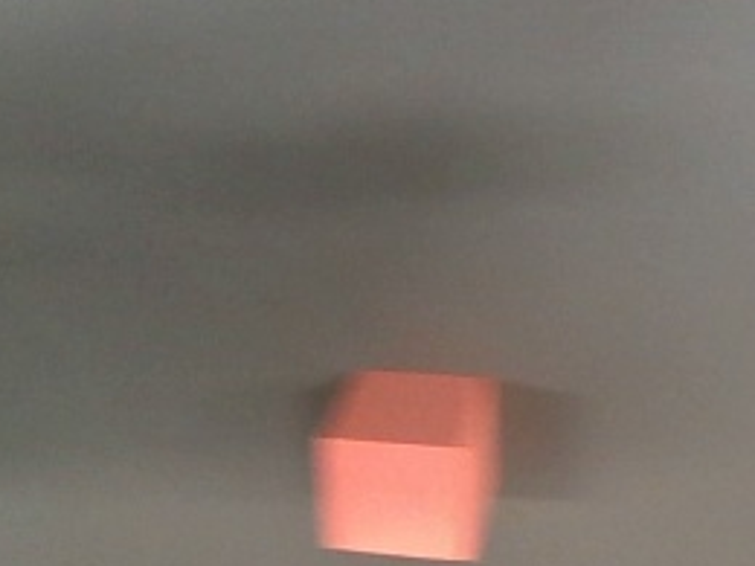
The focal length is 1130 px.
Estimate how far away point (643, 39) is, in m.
0.45
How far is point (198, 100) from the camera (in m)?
0.49
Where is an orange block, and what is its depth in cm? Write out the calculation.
Position in the image: (410, 436)
Edge pixels: (406, 372), (406, 555)
Size in pixels = 555 - 372 = 183 px
Physical size ≈ 8.2 cm
Distance from the camera = focal length * physical size / size in pixels = 1130 * 8.2 / 183 = 50.6 cm
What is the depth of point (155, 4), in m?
0.47
